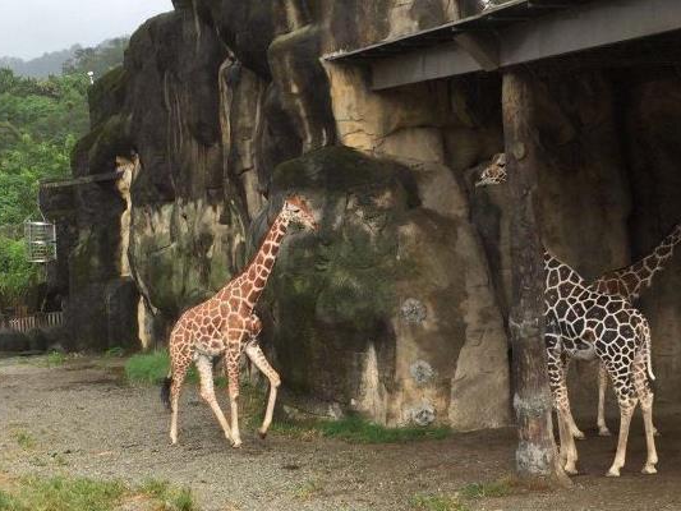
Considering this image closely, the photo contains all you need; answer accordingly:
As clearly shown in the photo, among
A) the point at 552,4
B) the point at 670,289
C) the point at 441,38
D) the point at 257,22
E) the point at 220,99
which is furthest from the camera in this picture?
the point at 220,99

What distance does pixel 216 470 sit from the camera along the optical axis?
9950 mm

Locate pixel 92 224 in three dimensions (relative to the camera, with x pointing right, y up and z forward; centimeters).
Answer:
(-656, 83, 2639)

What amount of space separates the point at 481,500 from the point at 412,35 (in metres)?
4.72

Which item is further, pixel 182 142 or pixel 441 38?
pixel 182 142

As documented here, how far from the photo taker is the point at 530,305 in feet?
28.2

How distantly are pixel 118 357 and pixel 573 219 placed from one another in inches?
566

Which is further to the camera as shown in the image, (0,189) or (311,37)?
(0,189)

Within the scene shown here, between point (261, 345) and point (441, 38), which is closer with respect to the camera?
point (441, 38)

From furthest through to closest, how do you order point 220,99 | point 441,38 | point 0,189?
point 0,189 > point 220,99 > point 441,38

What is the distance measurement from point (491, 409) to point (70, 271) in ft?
56.8

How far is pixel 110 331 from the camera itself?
2470 cm

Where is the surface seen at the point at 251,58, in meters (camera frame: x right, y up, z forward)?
(-1.37, 3.02, 15.22)

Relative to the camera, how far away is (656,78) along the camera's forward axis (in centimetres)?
1188

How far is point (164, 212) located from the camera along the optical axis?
22367 millimetres

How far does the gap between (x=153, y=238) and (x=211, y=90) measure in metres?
4.96

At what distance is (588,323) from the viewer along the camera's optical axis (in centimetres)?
938

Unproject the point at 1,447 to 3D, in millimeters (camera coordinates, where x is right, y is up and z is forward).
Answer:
(-4160, -2363, 12267)

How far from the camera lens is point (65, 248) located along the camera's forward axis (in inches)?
1107

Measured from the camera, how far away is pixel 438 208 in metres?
12.1

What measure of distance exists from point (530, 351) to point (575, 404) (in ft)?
12.4

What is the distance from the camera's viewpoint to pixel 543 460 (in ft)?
27.7

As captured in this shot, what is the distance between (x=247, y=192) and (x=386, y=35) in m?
5.67
